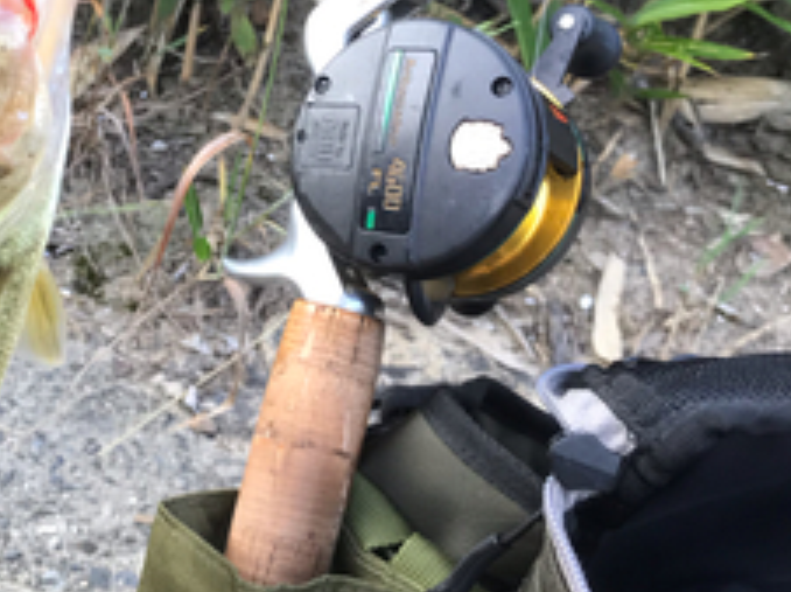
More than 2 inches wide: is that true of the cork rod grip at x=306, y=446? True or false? false
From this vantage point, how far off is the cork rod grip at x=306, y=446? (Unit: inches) 15.3 inches
